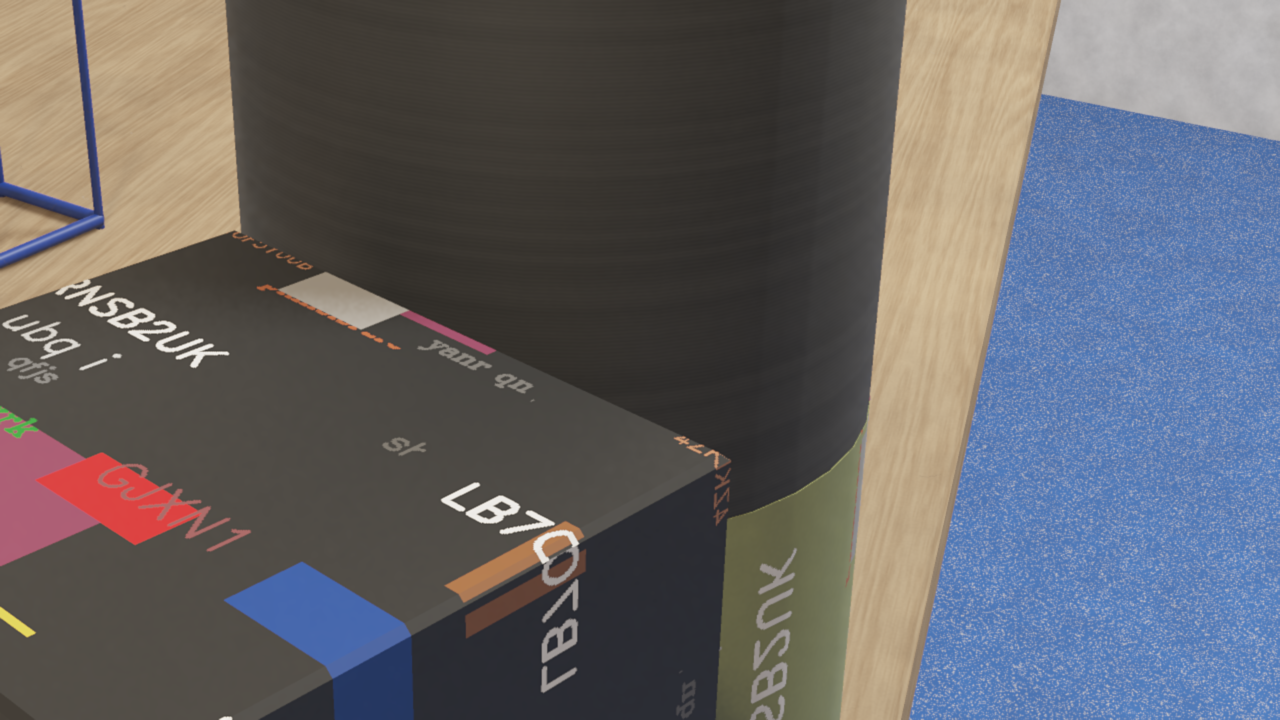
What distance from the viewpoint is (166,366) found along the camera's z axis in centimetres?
19.3

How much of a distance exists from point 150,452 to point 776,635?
0.356ft

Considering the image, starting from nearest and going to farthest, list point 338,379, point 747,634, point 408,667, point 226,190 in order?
point 408,667 → point 338,379 → point 747,634 → point 226,190

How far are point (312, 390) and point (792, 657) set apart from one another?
101 mm

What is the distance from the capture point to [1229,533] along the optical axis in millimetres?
2112

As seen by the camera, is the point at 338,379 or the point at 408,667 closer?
the point at 408,667

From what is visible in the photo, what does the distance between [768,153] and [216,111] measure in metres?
0.635

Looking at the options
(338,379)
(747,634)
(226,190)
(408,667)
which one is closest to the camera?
(408,667)

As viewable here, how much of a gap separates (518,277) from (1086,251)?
265.1 centimetres

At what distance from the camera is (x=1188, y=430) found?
7.607 feet

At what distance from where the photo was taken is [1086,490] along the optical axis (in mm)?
2185

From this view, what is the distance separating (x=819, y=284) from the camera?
24.1cm

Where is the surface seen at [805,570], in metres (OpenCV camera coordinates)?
(0.022, 0.028, 0.262)

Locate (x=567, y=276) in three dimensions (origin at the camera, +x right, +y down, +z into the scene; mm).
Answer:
(-8, -10, 225)

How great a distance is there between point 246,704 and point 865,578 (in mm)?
385

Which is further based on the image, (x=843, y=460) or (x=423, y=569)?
(x=843, y=460)

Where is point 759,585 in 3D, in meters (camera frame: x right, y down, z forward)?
(0.016, 0.030, 0.255)

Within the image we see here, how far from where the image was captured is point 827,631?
0.899 ft

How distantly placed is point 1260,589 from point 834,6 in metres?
1.915

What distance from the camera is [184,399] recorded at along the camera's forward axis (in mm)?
187

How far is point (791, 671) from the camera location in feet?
0.878

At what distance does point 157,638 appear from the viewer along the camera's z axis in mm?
152
